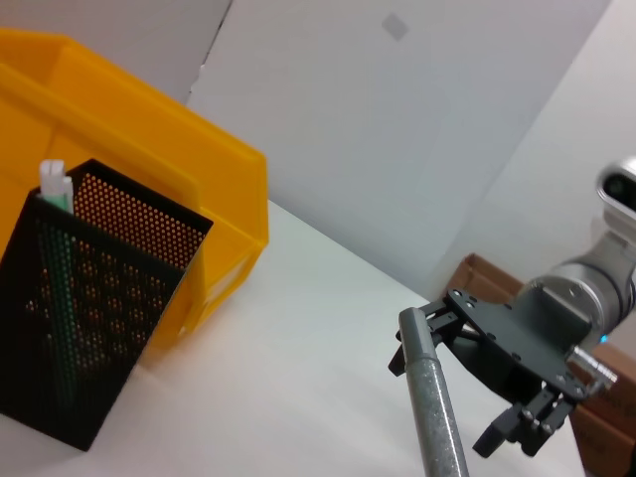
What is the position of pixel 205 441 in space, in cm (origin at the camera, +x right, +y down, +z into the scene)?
(-6.0, 11.3, 34.3)

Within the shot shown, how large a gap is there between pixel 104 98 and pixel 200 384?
233 mm

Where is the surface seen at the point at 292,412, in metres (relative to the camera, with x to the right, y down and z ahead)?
(-0.013, 0.116, 0.410)

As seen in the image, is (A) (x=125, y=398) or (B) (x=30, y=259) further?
(A) (x=125, y=398)

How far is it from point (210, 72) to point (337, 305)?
38.7 cm

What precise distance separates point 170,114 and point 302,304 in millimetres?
212

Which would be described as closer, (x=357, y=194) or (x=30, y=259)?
(x=30, y=259)

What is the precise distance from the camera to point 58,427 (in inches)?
11.45

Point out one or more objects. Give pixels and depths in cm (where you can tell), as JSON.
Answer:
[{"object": "knife", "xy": [432, 398]}, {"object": "pen holder", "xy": [90, 318], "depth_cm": 27.2}]

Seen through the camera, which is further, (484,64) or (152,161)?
(484,64)

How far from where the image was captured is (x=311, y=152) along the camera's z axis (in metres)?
0.801

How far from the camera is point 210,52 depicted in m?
0.800

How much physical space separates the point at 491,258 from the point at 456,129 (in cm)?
205.9

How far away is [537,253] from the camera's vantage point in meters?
2.669

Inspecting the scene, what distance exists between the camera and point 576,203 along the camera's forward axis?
258.1 cm

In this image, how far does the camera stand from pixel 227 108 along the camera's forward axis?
0.813m

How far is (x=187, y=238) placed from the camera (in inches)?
12.92

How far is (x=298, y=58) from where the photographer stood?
77.9 centimetres
